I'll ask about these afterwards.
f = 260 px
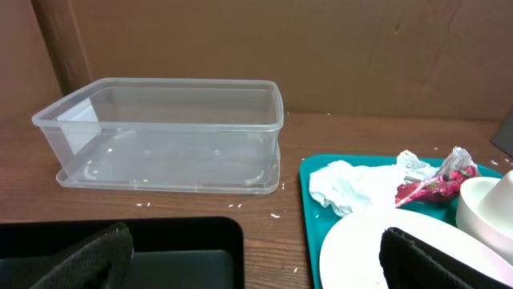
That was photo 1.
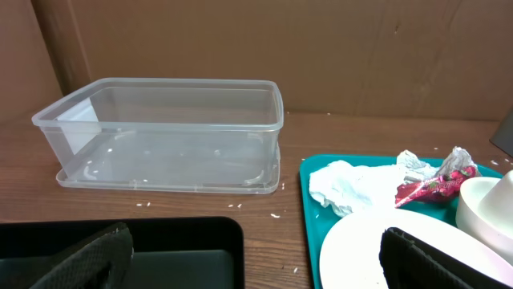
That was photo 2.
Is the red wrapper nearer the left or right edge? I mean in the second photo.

right

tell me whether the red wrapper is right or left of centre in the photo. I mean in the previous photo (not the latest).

right

